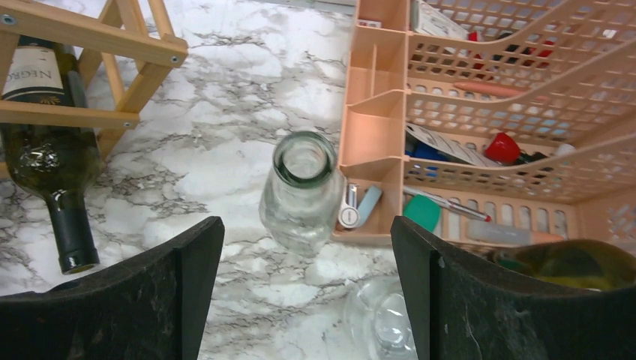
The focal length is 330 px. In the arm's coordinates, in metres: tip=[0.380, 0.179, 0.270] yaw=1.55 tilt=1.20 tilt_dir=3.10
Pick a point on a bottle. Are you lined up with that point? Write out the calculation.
Bottle: pixel (52, 153)
Going straight down, the gripper lands at: (303, 266)
Error right in the picture ≈ -0.237 m
Error up in the picture ≈ 0.093 m
Picture right, in the arm's axes = (cos(yaw), sin(yaw)) = (cos(1.55), sin(1.55)) = (0.021, 1.000)
Picture up, in the arm's axes = (-sin(yaw), cos(yaw)) = (-1.000, 0.021)
Move = error right × picture right + error up × picture up = -0.237 × (0.021, 1.000) + 0.093 × (-1.000, 0.021) = (-0.098, -0.235) m
Target = tip + move = (0.380, 0.179) + (-0.098, -0.235) = (0.282, -0.056) m
Distance to move = √((-0.098)² + (-0.235)²) = 0.255 m
Lined up (within 0.02 m)? 0.255 ≥ 0.02, so no
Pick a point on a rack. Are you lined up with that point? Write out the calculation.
Rack: pixel (34, 19)
Going straight down, the gripper lands at: (303, 266)
Error right in the picture ≈ -0.172 m
Error up in the picture ≈ 0.131 m
Picture right, in the arm's axes = (cos(yaw), sin(yaw)) = (cos(1.55), sin(1.55)) = (0.021, 1.000)
Picture up, in the arm's axes = (-sin(yaw), cos(yaw)) = (-1.000, 0.021)
Move = error right × picture right + error up × picture up = -0.172 × (0.021, 1.000) + 0.131 × (-1.000, 0.021) = (-0.135, -0.169) m
Target = tip + move = (0.380, 0.179) + (-0.135, -0.169) = (0.245, 0.010) m
Distance to move = √((-0.135)² + (-0.169)²) = 0.216 m
Lined up (within 0.02 m)? 0.216 ≥ 0.02, so no
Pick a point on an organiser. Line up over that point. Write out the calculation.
Organiser: pixel (564, 58)
Going straight down, the gripper lands at: (303, 266)
Error right in the picture ≈ 0.312 m
Error up in the picture ≈ 0.236 m
Picture right, in the arm's axes = (cos(yaw), sin(yaw)) = (cos(1.55), sin(1.55)) = (0.021, 1.000)
Picture up, in the arm's axes = (-sin(yaw), cos(yaw)) = (-1.000, 0.021)
Move = error right × picture right + error up × picture up = 0.312 × (0.021, 1.000) + 0.236 × (-1.000, 0.021) = (-0.229, 0.317) m
Target = tip + move = (0.380, 0.179) + (-0.229, 0.317) = (0.151, 0.496) m
Distance to move = √((-0.229)² + 0.317²) = 0.391 m
Already lined up (within 0.02 m)? 0.391 ≥ 0.02, so no
